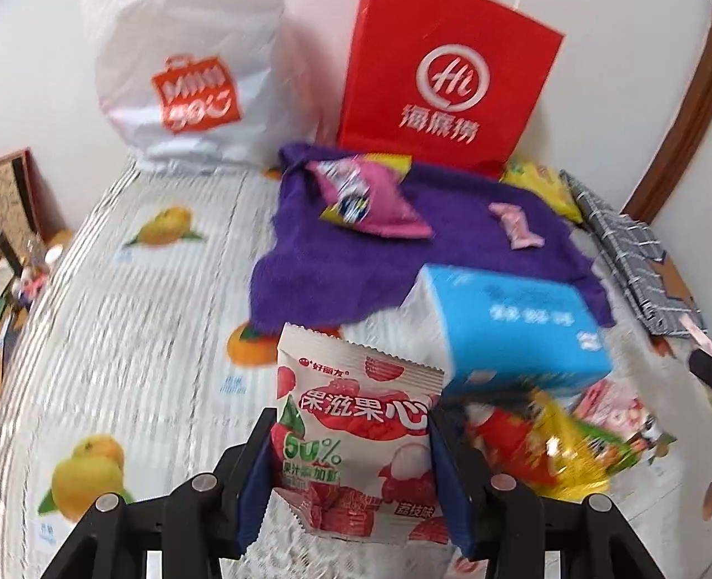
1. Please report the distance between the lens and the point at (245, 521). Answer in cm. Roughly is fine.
6 cm.
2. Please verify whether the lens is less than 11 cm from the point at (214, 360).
No.
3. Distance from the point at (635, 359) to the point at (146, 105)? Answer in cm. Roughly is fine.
63 cm.
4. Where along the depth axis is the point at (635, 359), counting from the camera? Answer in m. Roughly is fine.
0.30 m.
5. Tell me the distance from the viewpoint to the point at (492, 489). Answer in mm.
65 mm.
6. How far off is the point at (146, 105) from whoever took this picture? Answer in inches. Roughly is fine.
11 in.
